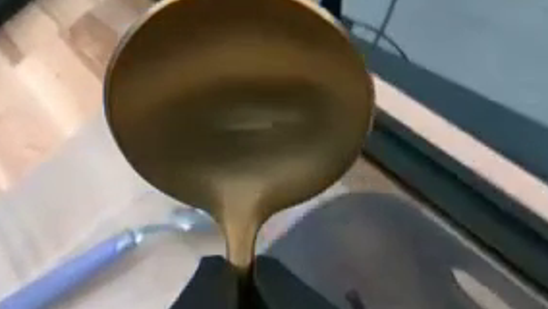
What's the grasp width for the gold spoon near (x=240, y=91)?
4.1 cm

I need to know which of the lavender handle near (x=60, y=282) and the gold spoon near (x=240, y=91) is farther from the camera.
The lavender handle

